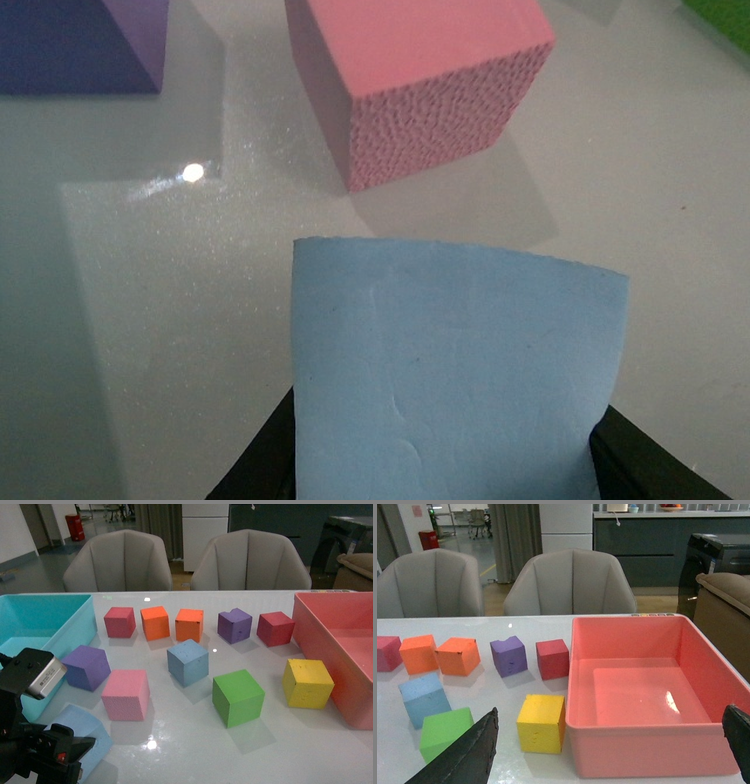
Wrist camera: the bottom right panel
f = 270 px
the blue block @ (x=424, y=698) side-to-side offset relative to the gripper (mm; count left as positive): +256
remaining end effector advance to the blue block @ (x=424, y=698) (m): 0.263
